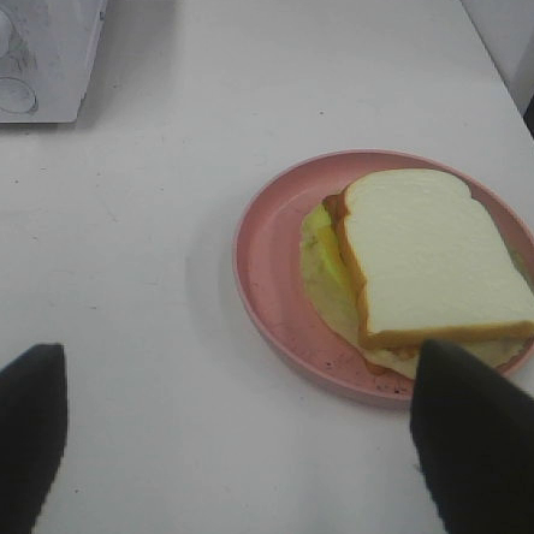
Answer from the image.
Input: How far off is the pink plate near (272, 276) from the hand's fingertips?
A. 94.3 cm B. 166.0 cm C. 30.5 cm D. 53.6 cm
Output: C
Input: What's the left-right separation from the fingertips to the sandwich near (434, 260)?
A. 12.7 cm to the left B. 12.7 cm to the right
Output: B
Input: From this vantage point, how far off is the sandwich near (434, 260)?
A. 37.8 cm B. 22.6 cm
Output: A
